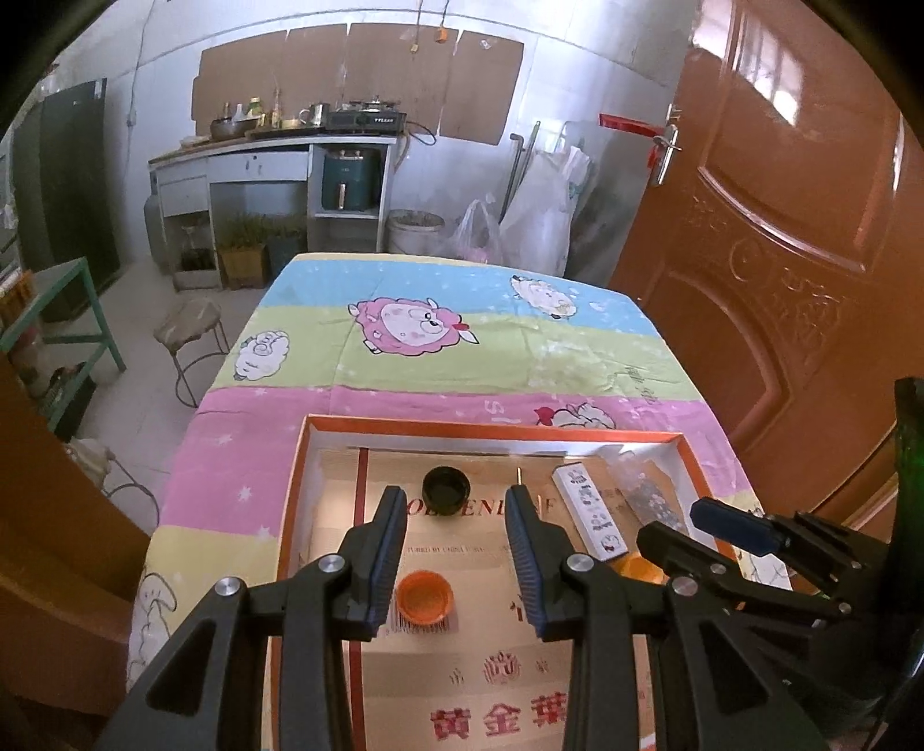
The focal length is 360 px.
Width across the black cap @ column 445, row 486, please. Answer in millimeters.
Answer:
31 mm
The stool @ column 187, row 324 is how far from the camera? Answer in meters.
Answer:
0.844 m
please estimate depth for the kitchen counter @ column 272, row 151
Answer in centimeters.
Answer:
101.2 cm
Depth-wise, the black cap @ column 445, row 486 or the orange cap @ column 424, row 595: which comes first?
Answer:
the orange cap
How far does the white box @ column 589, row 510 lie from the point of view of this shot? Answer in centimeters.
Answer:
22.0 cm
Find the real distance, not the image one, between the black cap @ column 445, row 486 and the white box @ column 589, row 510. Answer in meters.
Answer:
0.099 m
